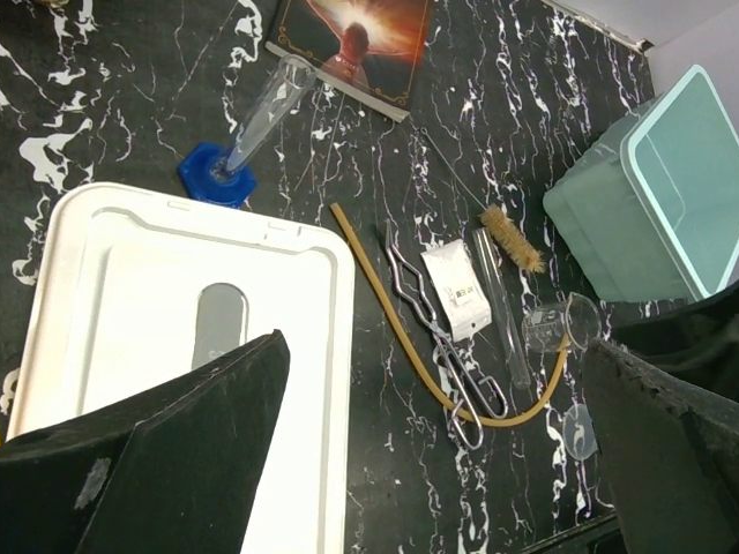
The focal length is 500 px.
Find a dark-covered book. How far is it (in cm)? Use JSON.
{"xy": [357, 37], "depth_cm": 49.0}
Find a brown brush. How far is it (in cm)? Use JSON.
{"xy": [524, 254], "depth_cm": 56.3}
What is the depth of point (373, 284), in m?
0.457
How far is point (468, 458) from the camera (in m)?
0.489
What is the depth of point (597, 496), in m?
0.588
